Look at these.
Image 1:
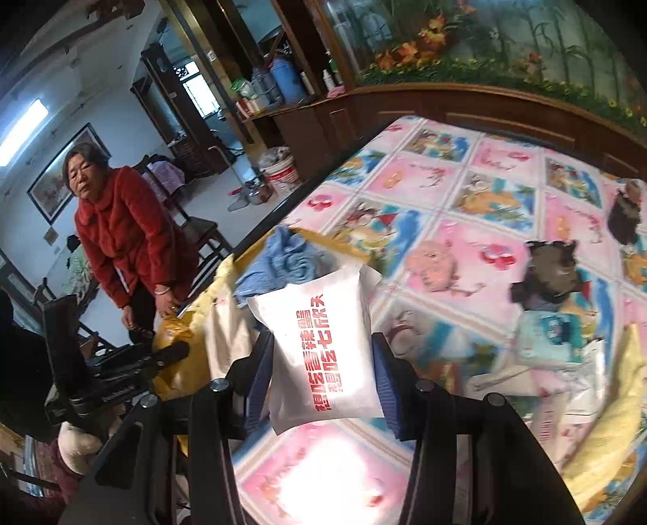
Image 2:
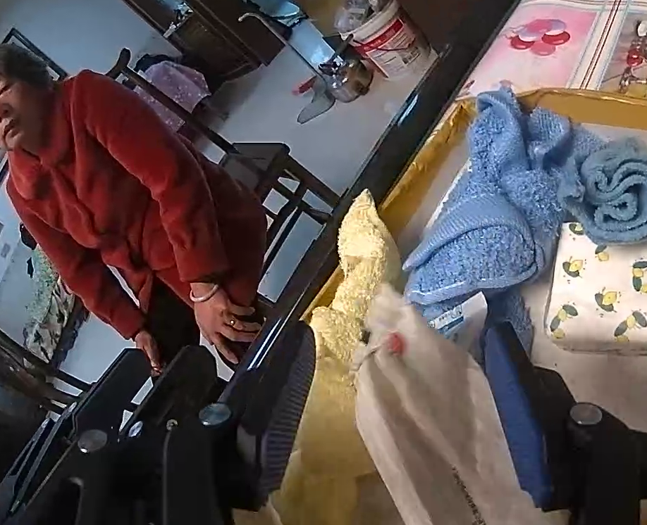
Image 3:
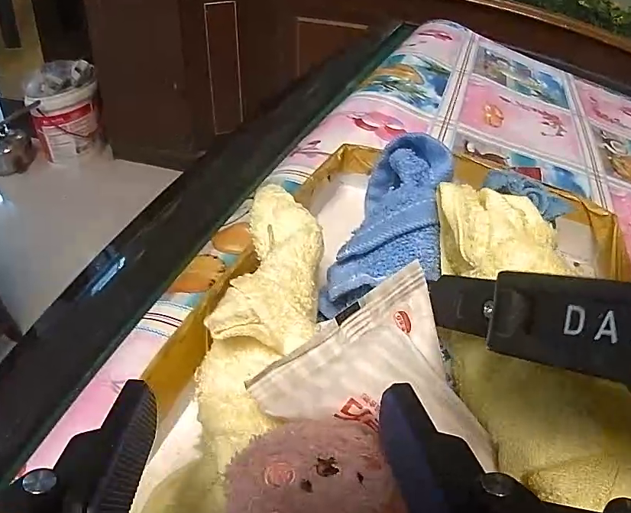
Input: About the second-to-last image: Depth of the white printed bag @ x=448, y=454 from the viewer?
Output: 11.3 cm.
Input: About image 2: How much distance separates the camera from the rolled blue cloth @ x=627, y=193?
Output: 11.6 cm.
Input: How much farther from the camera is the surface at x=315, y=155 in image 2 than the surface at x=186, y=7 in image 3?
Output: 74.6 cm.
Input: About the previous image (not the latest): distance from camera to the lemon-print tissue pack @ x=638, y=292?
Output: 12.8 cm.
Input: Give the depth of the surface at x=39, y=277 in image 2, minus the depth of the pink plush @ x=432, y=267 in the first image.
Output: 375.5 cm.
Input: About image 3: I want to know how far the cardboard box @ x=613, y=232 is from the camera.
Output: 24.2 cm.
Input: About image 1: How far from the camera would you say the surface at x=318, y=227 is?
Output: 38.6 cm.
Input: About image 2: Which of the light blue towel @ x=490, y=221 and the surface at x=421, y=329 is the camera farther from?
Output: The light blue towel @ x=490, y=221.
